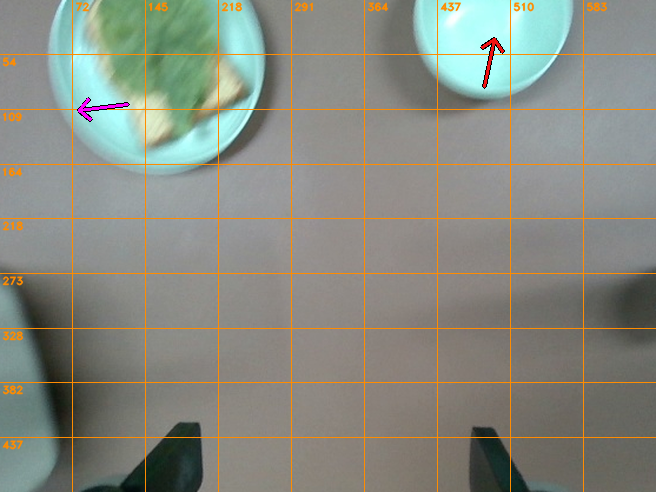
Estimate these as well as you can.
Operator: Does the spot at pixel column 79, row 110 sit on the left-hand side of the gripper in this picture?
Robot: Yes
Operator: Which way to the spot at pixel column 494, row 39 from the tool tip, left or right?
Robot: Right
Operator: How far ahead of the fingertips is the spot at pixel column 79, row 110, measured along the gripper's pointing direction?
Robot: 29.2 cm
